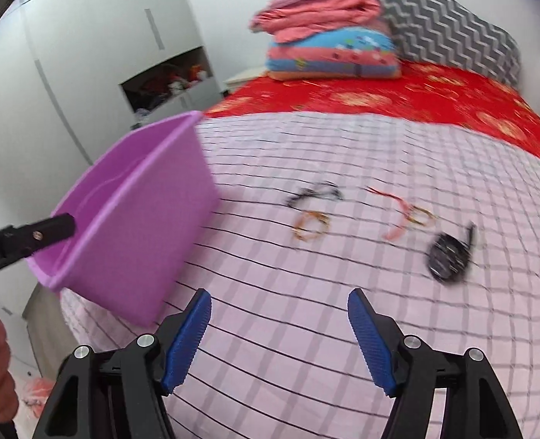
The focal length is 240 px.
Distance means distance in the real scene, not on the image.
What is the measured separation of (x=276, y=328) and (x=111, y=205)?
24.8 cm

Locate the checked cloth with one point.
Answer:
(278, 361)

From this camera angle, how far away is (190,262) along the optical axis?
0.384 metres

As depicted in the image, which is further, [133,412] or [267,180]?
[267,180]

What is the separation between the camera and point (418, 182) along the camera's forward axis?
1.290 feet

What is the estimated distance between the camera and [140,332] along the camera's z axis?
30.9cm

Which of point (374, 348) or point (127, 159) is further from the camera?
point (127, 159)

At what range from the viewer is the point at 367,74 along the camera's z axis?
34.32 inches

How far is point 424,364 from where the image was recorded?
5.5 cm

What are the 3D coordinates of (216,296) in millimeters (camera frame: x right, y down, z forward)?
(-79, 112, 331)

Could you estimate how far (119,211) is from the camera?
0.238 meters

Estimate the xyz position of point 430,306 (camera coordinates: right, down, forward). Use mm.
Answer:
(206, 109, 239)

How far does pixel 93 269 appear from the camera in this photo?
0.682ft

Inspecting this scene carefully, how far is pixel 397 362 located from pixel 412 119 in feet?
2.419

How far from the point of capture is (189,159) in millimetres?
360

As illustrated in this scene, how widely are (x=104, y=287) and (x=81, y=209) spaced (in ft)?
0.822

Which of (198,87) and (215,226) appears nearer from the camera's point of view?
(215,226)

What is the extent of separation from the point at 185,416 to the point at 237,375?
0.098 m
